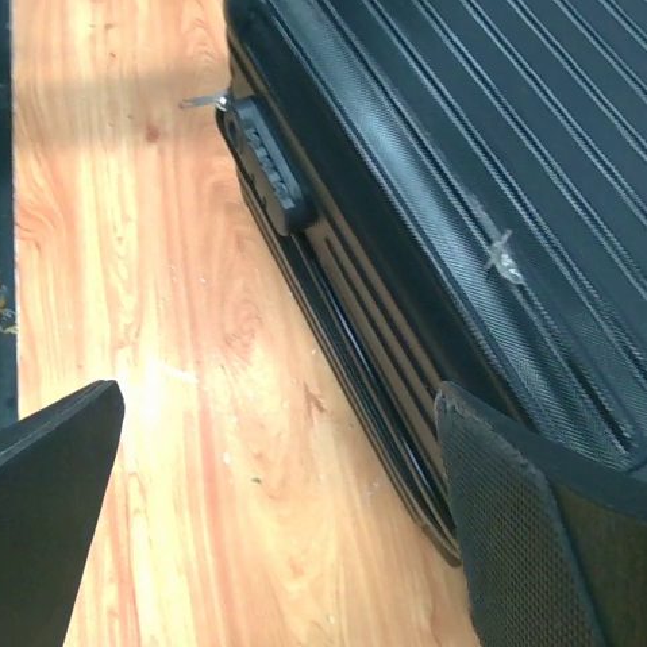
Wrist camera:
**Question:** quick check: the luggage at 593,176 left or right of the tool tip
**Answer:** Relative to the gripper, the luggage at 593,176 is on the right.

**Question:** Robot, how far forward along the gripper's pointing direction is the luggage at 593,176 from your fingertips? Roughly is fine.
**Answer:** Moving straight along its axis, the tool tip reaches the level of the luggage at 593,176 after 10 cm.

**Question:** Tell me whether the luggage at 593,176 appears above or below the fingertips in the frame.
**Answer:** In the frame, the luggage at 593,176 is above the fingertips.

